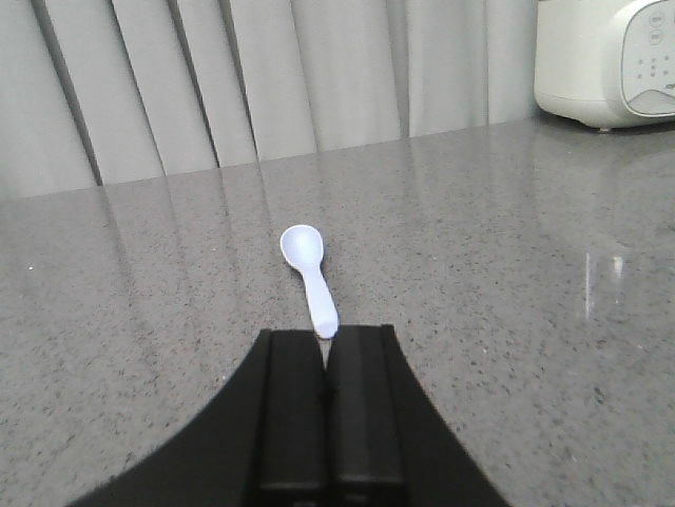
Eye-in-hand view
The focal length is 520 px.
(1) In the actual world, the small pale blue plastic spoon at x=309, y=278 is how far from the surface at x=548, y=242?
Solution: 7.6 in
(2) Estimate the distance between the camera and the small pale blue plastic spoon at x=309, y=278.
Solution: 14.9 in
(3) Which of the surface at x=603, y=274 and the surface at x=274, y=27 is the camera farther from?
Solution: the surface at x=274, y=27
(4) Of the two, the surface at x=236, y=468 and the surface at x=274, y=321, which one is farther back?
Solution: the surface at x=274, y=321
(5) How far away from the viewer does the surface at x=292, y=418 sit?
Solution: 3.3 in
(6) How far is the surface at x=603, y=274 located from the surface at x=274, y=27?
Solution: 21.5 in
